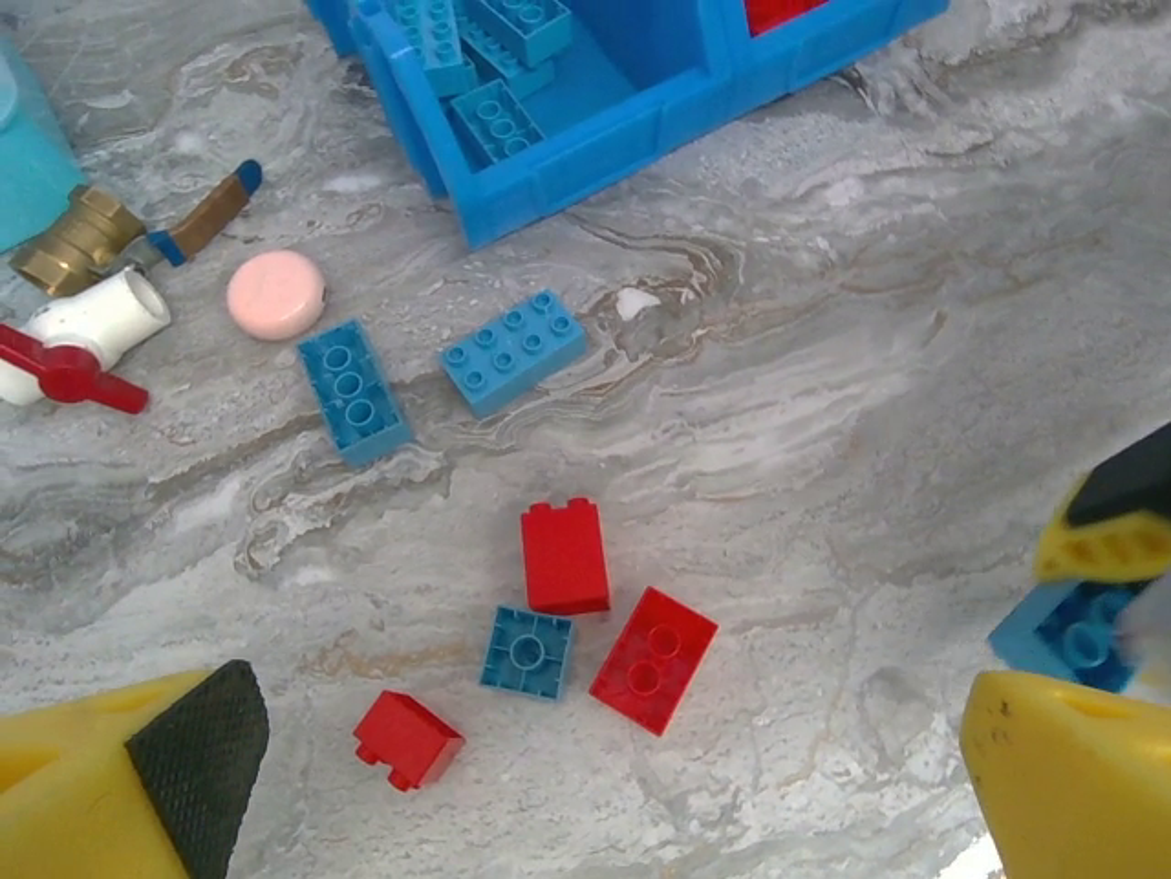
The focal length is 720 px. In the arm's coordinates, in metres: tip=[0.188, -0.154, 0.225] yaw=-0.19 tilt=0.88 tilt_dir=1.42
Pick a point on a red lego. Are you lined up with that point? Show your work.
Red lego: at (648, 669)
Where the gripper would land, going straight down: (628, 753)
Error right in the picture: about 0.007 m
Error up in the picture: about 0.030 m
Picture right, in the arm's axes = (cos(yaw), sin(yaw)) = (cos(-0.19), sin(-0.19)) = (0.982, -0.189)
Picture up, in the arm's axes = (-sin(yaw), cos(yaw)) = (0.189, 0.982)
Move = error right * picture right + error up * picture up = 0.007 * (0.982, -0.189) + 0.030 * (0.189, 0.982) = (0.013, 0.028) m
Target = tip + move = (0.188, -0.154) + (0.013, 0.028) = (0.201, -0.126) m
Length of the move = sqrt(0.013^2 + 0.028^2) = 0.031 m
Lined up (within 0.02 m)? 0.031 >= 0.02, so no
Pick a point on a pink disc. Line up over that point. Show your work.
Pink disc: at (279, 288)
Where the gripper would land, going straight down: (628, 753)
Error right in the picture: about -0.172 m
Error up in the picture: about 0.212 m
Picture right, in the arm's axes = (cos(yaw), sin(yaw)) = (cos(-0.19), sin(-0.19)) = (0.982, -0.189)
Picture up, in the arm's axes = (-sin(yaw), cos(yaw)) = (0.189, 0.982)
Move = error right * picture right + error up * picture up = -0.172 * (0.982, -0.189) + 0.212 * (0.189, 0.982) = (-0.129, 0.241) m
Target = tip + move = (0.188, -0.154) + (-0.129, 0.241) = (0.059, 0.087) m
Length of the move = sqrt((-0.129)^2 + 0.241^2) = 0.273 m
Already lined up (within 0.02 m)? 0.273 >= 0.02, so no
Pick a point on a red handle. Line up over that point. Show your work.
Red handle: at (70, 376)
Where the gripper would land, going straight down: (628, 753)
Error right in the picture: about -0.248 m
Error up in the picture: about 0.152 m
Picture right, in the arm's axes = (cos(yaw), sin(yaw)) = (cos(-0.19), sin(-0.19)) = (0.982, -0.189)
Picture up, in the arm's axes = (-sin(yaw), cos(yaw)) = (0.189, 0.982)
Move = error right * picture right + error up * picture up = -0.248 * (0.982, -0.189) + 0.152 * (0.189, 0.982) = (-0.215, 0.196) m
Target = tip + move = (0.188, -0.154) + (-0.215, 0.196) = (-0.027, 0.042) m
Length of the move = sqrt((-0.215)^2 + 0.196^2) = 0.291 m
Already lined up (within 0.02 m)? 0.291 >= 0.02, so no
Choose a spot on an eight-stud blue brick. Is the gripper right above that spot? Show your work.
Eight-stud blue brick: at (368, 425)
Where the gripper would land, going straight down: (628, 753)
Error right in the picture: about -0.116 m
Error up in the picture: about 0.136 m
Picture right, in the arm's axes = (cos(yaw), sin(yaw)) = (cos(-0.19), sin(-0.19)) = (0.982, -0.189)
Picture up, in the arm's axes = (-sin(yaw), cos(yaw)) = (0.189, 0.982)
Move = error right * picture right + error up * picture up = -0.116 * (0.982, -0.189) + 0.136 * (0.189, 0.982) = (-0.088, 0.155) m
Target = tip + move = (0.188, -0.154) + (-0.088, 0.155) = (0.100, 0.001) m
Length of the move = sqrt((-0.088)^2 + 0.155^2) = 0.178 m
Lined up (within 0.02 m)? 0.178 >= 0.02, so no
